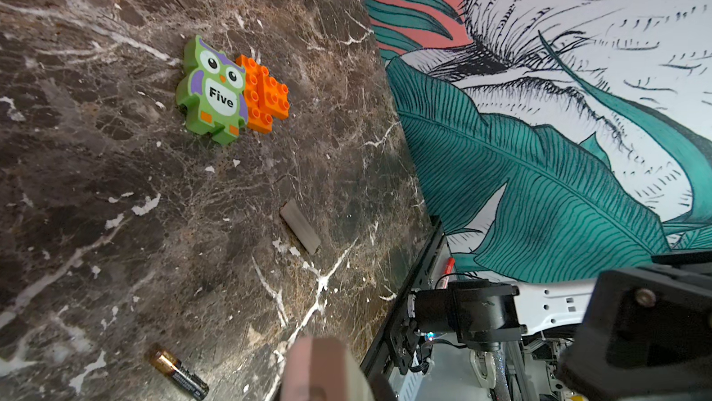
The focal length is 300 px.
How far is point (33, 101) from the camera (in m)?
0.164
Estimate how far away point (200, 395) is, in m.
0.199
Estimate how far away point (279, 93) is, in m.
0.304
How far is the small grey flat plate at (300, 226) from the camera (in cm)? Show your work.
True size ≈ 6.0 cm
Edge pixels: (285, 204), (316, 251)
Size in pixels = √((316 − 285)² + (251 − 204)²) = 56 px
Depth = focal length × true size / size in pixels = 300 × 6.0 / 56 = 32.1 cm
